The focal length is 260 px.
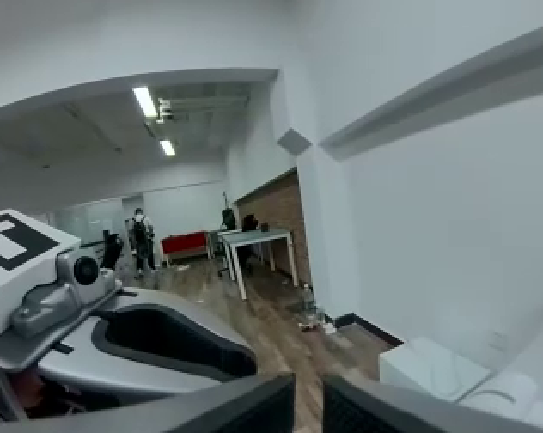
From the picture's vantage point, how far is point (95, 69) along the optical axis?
1.63m

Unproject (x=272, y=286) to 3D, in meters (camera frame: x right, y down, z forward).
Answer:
(0.003, 0.942, 3.441)

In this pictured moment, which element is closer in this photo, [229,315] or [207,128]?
[229,315]

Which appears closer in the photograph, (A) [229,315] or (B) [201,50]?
(B) [201,50]

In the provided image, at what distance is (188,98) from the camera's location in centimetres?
350.7

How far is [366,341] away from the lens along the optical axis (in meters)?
1.71

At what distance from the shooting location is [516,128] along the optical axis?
69.1 centimetres

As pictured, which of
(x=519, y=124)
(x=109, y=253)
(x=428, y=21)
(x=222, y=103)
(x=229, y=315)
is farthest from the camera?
(x=222, y=103)

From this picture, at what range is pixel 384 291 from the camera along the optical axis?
1608 millimetres

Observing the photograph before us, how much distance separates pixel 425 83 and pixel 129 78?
1896 mm

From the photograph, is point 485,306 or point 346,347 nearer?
point 485,306

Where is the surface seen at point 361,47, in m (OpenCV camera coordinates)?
(0.463, -0.932, 1.253)

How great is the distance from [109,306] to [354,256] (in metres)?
1.94

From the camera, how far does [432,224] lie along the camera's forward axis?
1.16 metres

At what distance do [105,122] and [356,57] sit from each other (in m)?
4.97

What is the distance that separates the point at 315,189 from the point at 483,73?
137.9 centimetres

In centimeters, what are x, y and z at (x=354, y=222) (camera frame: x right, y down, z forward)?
(61.6, 3.8, 186.3)

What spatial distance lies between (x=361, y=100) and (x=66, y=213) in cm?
647.2

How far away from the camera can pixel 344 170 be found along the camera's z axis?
1.90 metres

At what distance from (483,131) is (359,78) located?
2.411ft

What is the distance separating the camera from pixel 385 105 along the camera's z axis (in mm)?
1205

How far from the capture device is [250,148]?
13.762ft

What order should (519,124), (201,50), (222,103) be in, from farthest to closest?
1. (222,103)
2. (201,50)
3. (519,124)
